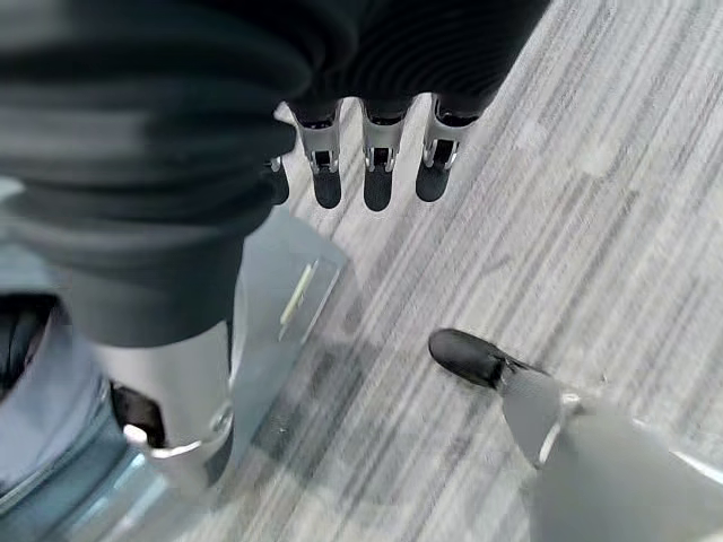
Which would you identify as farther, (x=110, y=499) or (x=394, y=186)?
(x=394, y=186)

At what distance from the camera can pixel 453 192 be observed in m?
0.593

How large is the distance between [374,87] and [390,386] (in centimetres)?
54.0

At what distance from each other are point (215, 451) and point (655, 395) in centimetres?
62.5

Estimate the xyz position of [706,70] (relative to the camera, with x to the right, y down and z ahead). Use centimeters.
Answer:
(54.2, -32.4, 51.8)

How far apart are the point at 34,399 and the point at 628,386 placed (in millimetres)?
695

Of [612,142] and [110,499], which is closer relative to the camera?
[110,499]

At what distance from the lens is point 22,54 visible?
0.039 meters

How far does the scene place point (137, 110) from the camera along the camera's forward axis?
1.80 inches

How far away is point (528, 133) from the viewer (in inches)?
22.61

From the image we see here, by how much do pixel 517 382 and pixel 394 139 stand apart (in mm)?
385

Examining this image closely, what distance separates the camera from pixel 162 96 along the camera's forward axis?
4.6 centimetres

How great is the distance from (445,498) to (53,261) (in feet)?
2.017

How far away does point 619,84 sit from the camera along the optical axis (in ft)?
1.799

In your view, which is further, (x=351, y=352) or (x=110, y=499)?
(x=351, y=352)

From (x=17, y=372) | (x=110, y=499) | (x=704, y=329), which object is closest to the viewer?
(x=17, y=372)

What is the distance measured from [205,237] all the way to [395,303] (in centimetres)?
54.4

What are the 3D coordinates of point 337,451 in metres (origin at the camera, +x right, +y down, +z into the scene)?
(-0.011, 0.268, 0.587)

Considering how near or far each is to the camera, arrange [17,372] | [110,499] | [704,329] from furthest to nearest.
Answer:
[704,329] → [110,499] → [17,372]

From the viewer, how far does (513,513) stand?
0.515m

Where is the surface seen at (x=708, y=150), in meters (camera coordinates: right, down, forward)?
(0.527, -0.198, 0.508)

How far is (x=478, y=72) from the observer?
0.086 metres

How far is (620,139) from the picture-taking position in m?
0.540
